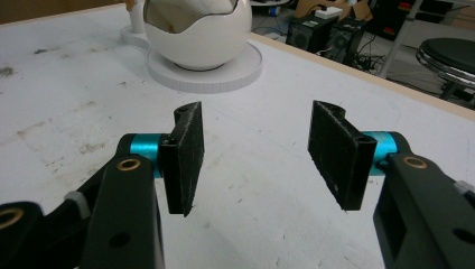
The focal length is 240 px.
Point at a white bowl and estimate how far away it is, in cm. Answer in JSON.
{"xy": [199, 47], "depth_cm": 27.4}
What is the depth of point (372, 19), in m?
2.433
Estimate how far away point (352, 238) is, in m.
0.176
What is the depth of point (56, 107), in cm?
26.8
